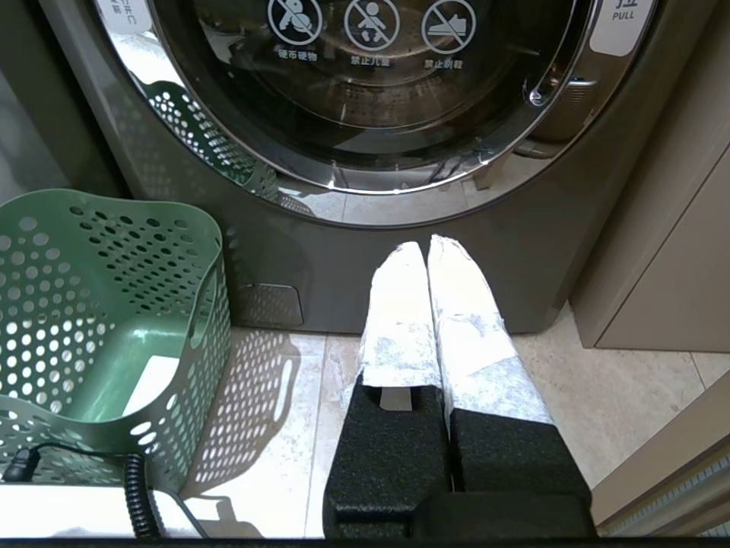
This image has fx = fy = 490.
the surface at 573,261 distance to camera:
72.9 centimetres
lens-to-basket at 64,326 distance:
77.4 centimetres
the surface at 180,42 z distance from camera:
48.8 centimetres
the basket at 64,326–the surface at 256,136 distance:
46.1 centimetres
